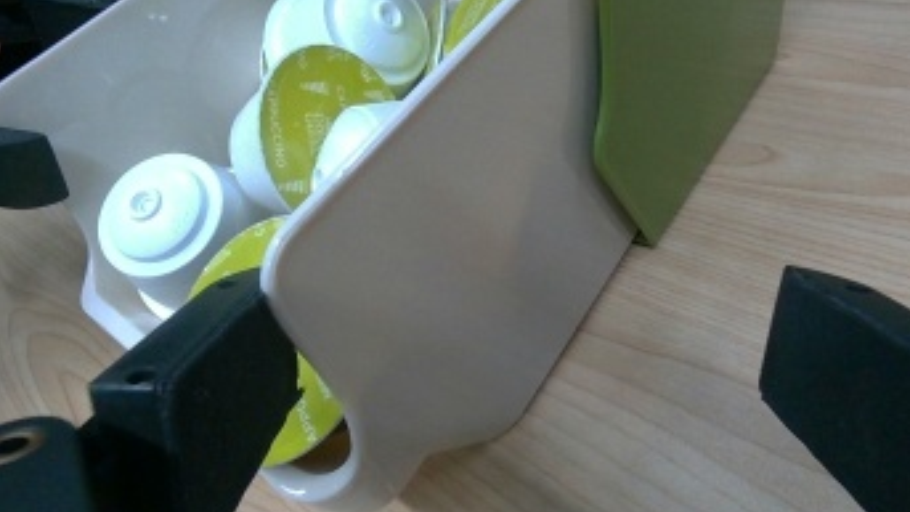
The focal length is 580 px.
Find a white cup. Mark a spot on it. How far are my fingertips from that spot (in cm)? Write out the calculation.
Where the fingertips would meet: pixel (517, 303), depth: about 11.2 cm
White cup: pixel (354, 11), depth: about 17.5 cm
Ahead = object depth - fingertip depth = 17.5 - 11.2 = 6.3 cm
Right of the fingertips: about -4.5 cm
Down from the fingertips: about -8.5 cm
Straight-line distance = sqrt(ahead^2 + right^2 + down^2) = sqrt(6.3^2 + (-4.5)^2 + (-8.5)^2) = 11.5 cm
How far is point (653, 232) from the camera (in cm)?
19.6
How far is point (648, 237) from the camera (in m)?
0.19
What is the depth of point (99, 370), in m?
0.24
